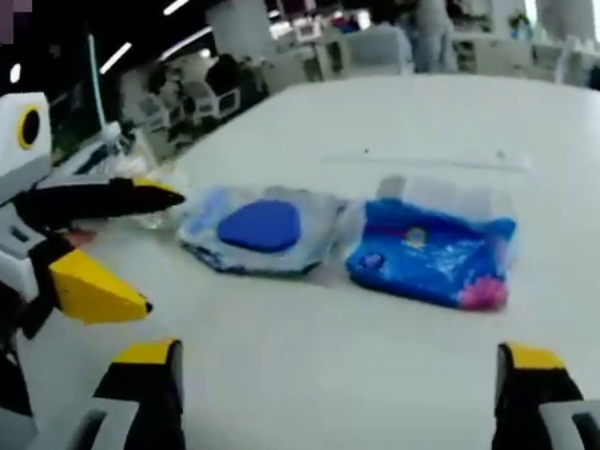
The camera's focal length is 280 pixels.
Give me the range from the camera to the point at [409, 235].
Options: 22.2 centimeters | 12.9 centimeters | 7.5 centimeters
22.2 centimeters
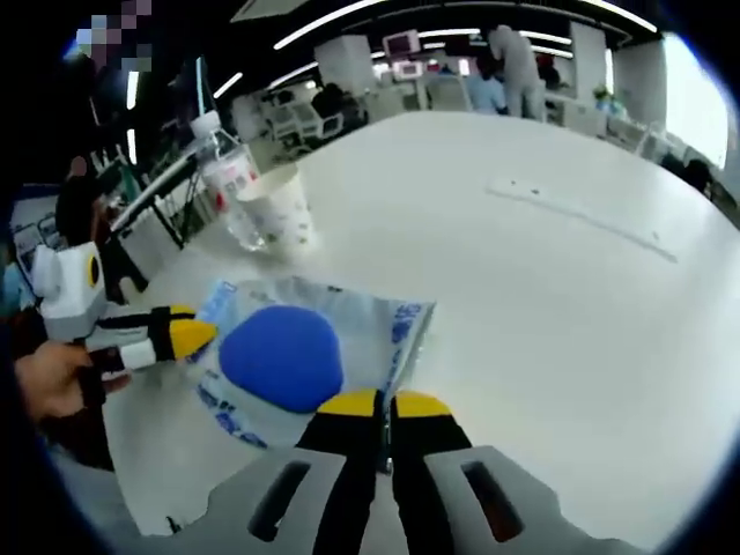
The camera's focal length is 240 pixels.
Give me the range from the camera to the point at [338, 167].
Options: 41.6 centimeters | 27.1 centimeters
41.6 centimeters
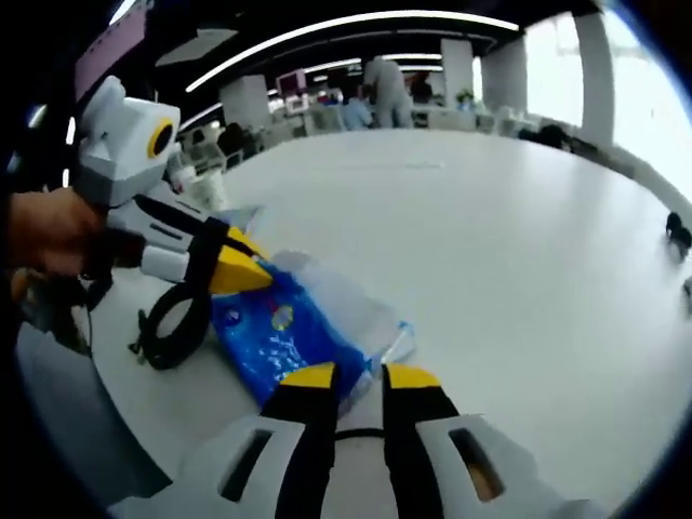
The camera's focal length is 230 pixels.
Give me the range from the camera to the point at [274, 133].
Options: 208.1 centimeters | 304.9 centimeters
304.9 centimeters
